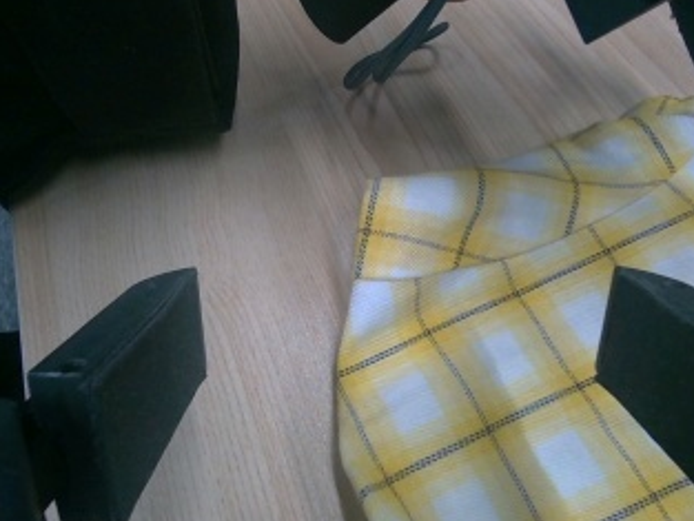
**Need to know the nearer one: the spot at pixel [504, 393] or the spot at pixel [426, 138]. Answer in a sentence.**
The spot at pixel [504, 393] is closer.

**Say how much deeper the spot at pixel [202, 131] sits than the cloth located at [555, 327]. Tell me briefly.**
Something like 38 millimeters.

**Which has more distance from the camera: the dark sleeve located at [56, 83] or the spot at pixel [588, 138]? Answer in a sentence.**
It would be the spot at pixel [588, 138].

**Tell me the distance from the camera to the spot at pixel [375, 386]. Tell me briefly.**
Looks like 128 millimeters.

